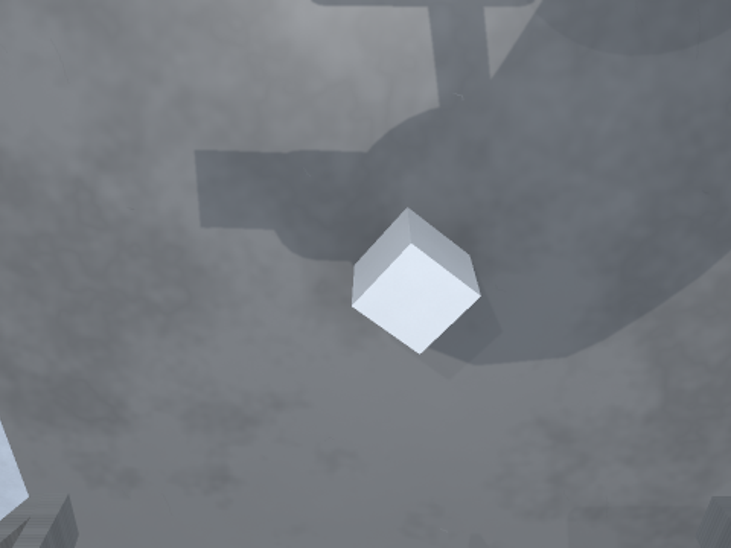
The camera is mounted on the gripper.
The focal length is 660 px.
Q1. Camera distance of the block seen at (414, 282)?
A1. The depth of the block seen at (414, 282) is 0.251 m.

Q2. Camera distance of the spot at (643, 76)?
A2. The depth of the spot at (643, 76) is 0.249 m.

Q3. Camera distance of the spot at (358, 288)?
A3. The depth of the spot at (358, 288) is 0.263 m.

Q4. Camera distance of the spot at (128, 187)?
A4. The depth of the spot at (128, 187) is 0.273 m.

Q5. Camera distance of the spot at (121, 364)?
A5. The depth of the spot at (121, 364) is 0.316 m.

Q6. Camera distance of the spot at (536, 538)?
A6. The depth of the spot at (536, 538) is 0.365 m.

